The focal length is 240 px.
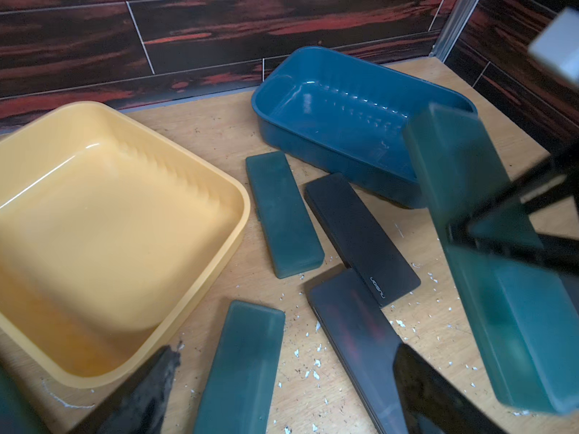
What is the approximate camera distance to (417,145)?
0.654 feet

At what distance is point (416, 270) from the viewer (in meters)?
0.355

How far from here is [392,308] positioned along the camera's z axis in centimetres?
32.4

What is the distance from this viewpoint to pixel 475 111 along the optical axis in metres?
0.440

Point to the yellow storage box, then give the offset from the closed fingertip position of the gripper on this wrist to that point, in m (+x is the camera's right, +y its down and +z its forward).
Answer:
[72, 225], offset (-0.296, -0.040, 0.227)

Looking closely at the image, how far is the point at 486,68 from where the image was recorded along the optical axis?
0.602 m

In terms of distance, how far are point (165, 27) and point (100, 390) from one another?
1.637 feet

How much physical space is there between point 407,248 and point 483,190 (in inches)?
8.12

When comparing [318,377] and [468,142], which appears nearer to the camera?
[468,142]

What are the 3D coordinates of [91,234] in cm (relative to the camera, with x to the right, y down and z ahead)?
(-27.1, 2.3, 32.0)

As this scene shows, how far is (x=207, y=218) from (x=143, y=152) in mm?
141

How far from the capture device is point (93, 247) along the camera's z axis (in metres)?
0.311

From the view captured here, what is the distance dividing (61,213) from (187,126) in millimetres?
236

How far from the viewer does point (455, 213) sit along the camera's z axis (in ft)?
0.576

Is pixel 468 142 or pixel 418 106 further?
pixel 418 106

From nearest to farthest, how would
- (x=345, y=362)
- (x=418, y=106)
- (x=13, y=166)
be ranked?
(x=345, y=362) → (x=13, y=166) → (x=418, y=106)

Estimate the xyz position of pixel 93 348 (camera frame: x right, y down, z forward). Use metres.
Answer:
(-0.213, 0.134, 0.252)

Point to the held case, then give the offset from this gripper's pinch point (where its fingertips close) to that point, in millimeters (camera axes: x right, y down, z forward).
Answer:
(508, 286), offset (131, -14, 52)

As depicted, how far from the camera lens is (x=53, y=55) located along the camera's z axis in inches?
14.52
